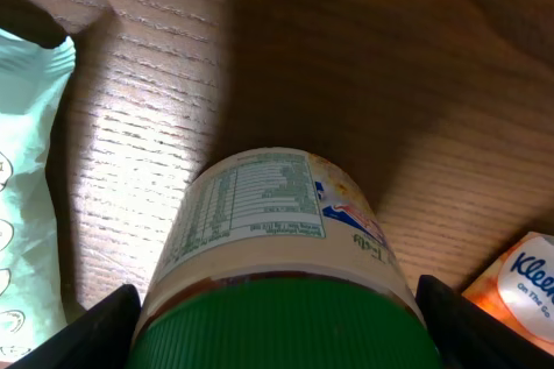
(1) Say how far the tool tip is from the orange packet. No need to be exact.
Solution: ~91 mm
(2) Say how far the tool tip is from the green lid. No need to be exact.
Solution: ~35 mm
